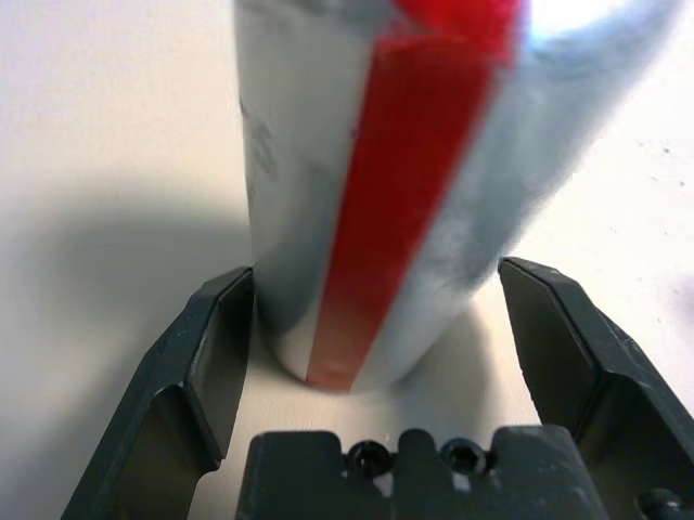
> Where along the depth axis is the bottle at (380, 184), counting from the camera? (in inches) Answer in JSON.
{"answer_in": 2.5}
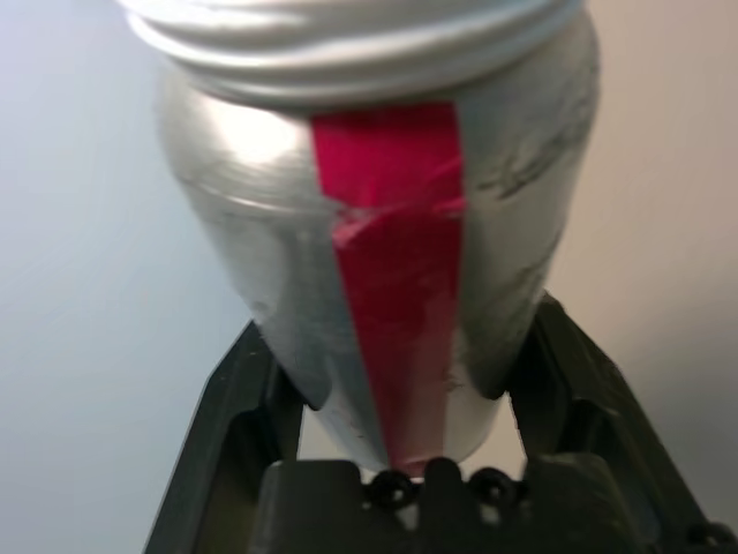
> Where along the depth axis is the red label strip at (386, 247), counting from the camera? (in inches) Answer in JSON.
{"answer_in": 2.1}
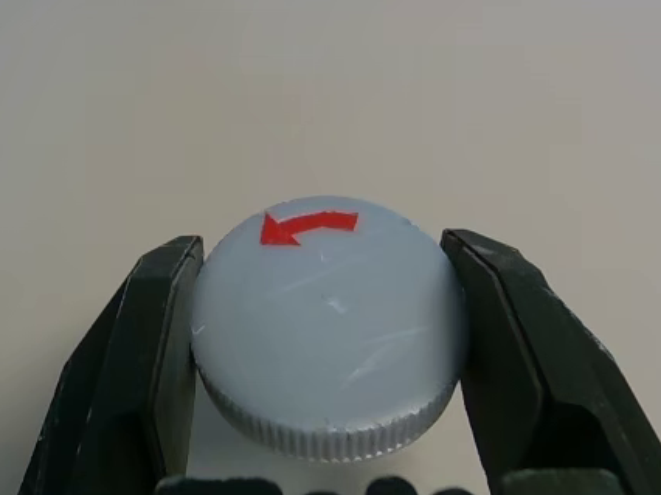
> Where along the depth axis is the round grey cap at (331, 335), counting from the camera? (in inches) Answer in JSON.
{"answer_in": 4.0}
